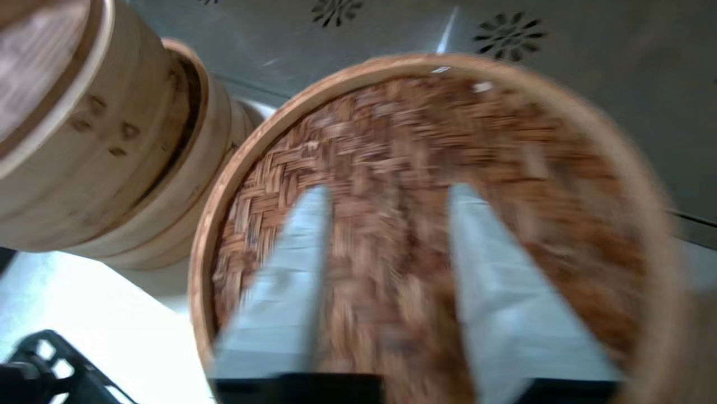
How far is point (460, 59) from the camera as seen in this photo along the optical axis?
232mm

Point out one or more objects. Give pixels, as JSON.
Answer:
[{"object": "lid", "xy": [392, 123]}]
